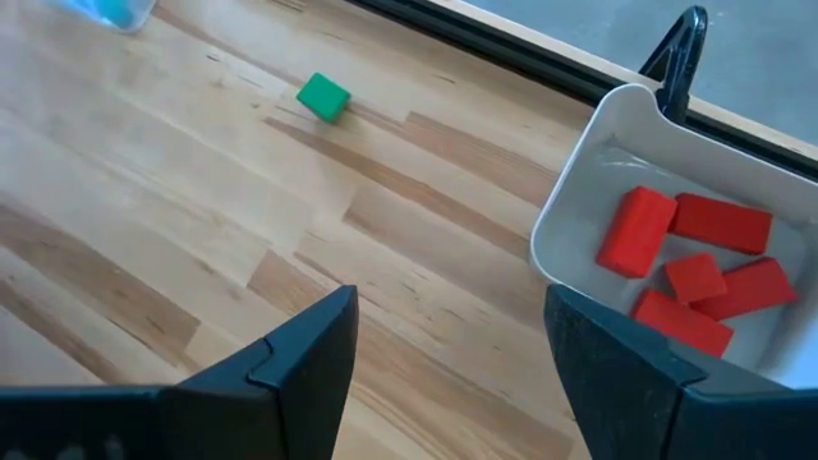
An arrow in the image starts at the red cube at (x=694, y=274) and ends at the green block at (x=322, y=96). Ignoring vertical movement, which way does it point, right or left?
Left
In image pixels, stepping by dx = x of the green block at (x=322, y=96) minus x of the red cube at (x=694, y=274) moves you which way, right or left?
Left
